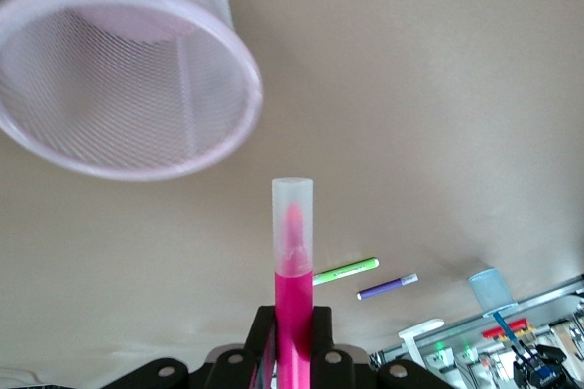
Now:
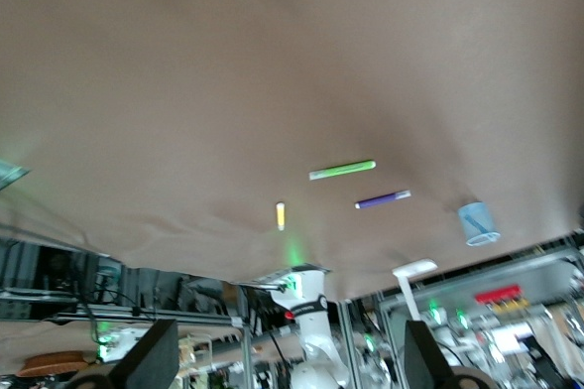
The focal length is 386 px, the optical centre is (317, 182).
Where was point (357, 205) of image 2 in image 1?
[359, 295]
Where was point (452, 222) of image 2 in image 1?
[462, 287]
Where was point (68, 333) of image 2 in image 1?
out of view
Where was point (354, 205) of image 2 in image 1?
[356, 295]
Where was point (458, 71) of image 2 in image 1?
[475, 170]
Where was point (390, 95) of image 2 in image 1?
[394, 202]
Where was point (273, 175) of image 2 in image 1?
[259, 289]
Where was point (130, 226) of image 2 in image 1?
[92, 357]
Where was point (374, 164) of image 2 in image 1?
[377, 262]
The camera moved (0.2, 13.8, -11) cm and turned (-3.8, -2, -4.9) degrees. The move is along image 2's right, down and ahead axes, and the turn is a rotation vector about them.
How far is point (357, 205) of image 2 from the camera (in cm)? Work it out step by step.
Match in image 1: (359, 295)
Lens distortion: small
Without the rotation = (359, 295) rotated by (3.8, 2, 4.9) degrees = (363, 272)
Shift in y = 272 − 205 = 67 px
Pixels from centre = 272 − 182 = 90 px
Depth = (focal length × move down − pixels from centre × move ahead) / shift = (386 × 13.8 − 90 × (-11)) / 67 = (5326.8 − (-990)) / 67 = 6316.8 / 67 = 94.3 cm
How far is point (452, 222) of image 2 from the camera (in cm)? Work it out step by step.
Match in image 1: (462, 287)
Lens distortion: small
Without the rotation = (462, 287) rotated by (3.8, 2, 4.9) degrees = (467, 274)
Shift in y = 274 − 222 = 52 px
Pixels from centre = 274 − 182 = 92 px
Depth = (focal length × move down − pixels from centre × move ahead) / shift = (386 × 13.8 − 92 × (-11)) / 52 = (5326.8 − (-1012)) / 52 = 6338.8 / 52 = 121.9 cm
